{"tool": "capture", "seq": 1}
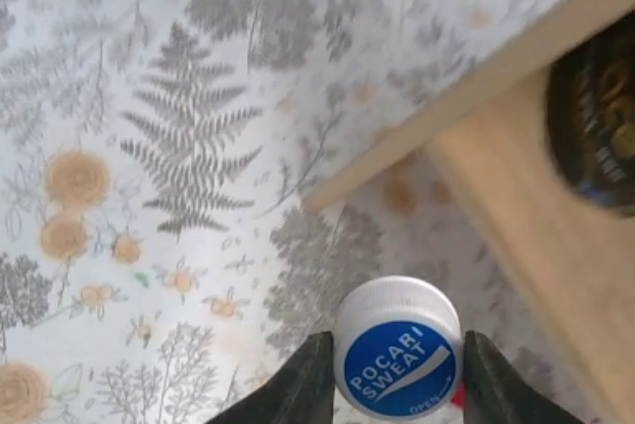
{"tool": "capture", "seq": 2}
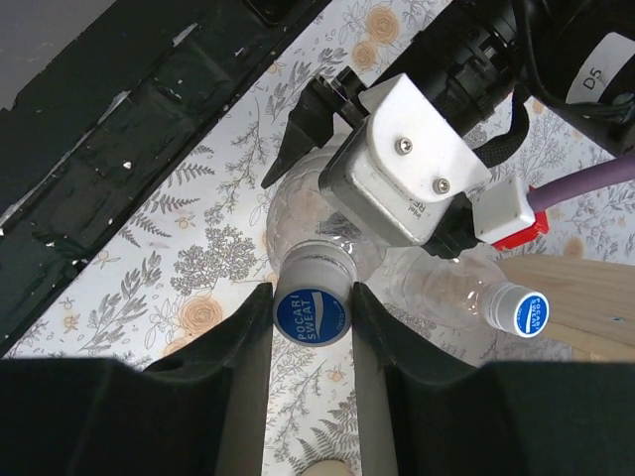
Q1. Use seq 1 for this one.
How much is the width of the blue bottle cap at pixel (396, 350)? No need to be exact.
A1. I'd estimate 3 centimeters.

